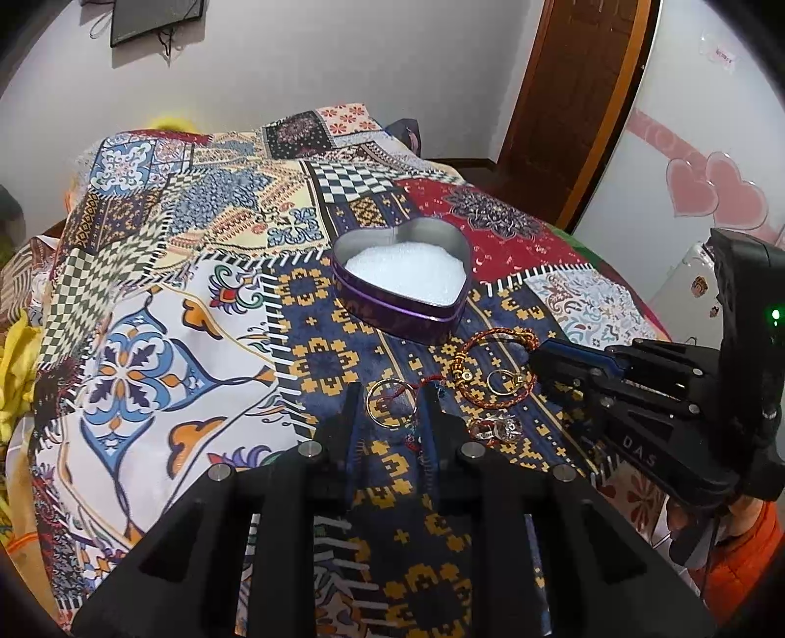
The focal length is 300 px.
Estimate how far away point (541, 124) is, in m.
1.457
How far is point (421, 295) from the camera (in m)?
0.184
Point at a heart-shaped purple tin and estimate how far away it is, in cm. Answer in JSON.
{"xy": [412, 320], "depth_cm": 18.0}
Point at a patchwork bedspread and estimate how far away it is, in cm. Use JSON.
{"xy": [200, 339], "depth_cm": 15.6}
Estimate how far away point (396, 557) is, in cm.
9.4
